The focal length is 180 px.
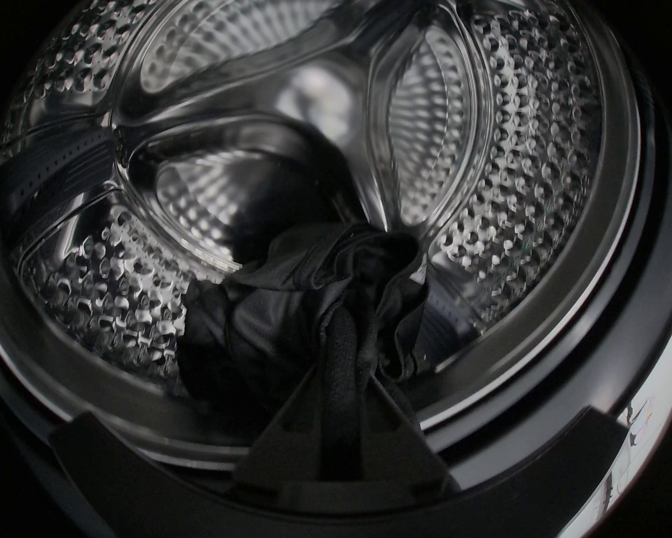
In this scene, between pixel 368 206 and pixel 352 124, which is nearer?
pixel 352 124

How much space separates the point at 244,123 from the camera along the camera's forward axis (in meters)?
0.133

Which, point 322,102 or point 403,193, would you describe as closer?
point 322,102

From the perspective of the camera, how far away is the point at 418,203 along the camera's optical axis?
0.244 m

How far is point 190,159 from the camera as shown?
146 mm

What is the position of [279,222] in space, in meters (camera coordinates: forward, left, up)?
(0.214, 0.069, 0.058)

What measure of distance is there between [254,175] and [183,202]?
98mm

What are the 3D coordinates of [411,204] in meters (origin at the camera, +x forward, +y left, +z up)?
(0.241, -0.109, 0.094)

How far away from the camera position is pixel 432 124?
0.570 feet

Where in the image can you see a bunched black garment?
(280, 314)

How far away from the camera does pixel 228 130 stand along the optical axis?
0.135m

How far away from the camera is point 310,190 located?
197mm

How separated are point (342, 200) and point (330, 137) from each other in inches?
2.87

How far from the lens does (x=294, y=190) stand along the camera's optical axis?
0.635 ft

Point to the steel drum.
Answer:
(525, 174)

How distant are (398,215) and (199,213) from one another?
0.864 feet

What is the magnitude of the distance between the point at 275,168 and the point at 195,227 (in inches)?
5.01

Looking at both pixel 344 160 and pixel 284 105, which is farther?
pixel 344 160

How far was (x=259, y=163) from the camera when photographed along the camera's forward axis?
165 millimetres
